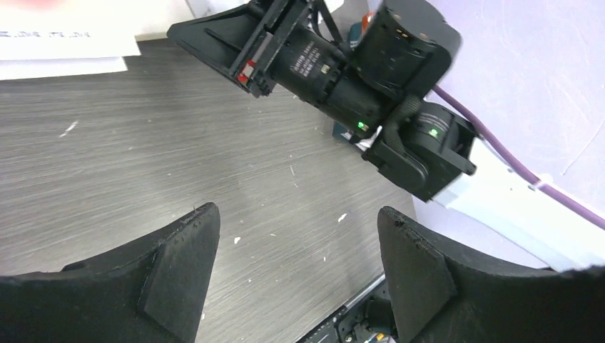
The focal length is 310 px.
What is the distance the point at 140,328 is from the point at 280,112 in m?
0.474

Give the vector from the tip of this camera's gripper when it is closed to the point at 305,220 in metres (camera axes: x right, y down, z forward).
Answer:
(0.008, 0.064, 0.389)

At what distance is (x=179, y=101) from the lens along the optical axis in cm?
41.1

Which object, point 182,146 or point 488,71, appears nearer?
point 182,146

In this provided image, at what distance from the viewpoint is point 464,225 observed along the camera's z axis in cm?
75.9

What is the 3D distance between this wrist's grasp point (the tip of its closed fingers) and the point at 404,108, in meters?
0.149

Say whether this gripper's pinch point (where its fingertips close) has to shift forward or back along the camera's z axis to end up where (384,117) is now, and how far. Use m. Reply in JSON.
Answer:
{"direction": "forward", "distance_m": 0.124}

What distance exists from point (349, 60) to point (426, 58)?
0.061 meters

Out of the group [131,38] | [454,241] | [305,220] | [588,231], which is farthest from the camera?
[305,220]

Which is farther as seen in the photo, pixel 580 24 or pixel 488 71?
pixel 488 71

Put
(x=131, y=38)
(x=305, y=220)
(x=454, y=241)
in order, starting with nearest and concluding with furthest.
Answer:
1. (x=454, y=241)
2. (x=131, y=38)
3. (x=305, y=220)

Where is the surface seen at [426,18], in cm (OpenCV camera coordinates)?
(8.8, -11.1, 21.8)

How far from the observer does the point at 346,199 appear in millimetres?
618

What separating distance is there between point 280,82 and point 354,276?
1.462 feet

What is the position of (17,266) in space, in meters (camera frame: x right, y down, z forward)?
(-0.268, 0.087, 0.287)

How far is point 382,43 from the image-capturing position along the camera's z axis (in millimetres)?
223

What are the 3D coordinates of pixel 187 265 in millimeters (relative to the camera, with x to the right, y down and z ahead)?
(-40, 32, 108)

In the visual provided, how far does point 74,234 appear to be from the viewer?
0.318 m

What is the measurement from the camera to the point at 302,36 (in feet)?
0.882

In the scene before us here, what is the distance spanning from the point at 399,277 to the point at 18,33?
307 mm

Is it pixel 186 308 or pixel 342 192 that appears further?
pixel 342 192

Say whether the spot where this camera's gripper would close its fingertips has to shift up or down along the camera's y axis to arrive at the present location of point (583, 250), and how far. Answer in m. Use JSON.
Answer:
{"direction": "down", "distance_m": 0.047}

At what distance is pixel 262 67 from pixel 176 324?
212 millimetres

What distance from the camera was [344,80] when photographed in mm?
270

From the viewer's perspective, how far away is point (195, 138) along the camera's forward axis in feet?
1.384

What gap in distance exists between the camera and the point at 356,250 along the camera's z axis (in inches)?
24.35

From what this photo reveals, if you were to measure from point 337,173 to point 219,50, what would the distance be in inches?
14.79
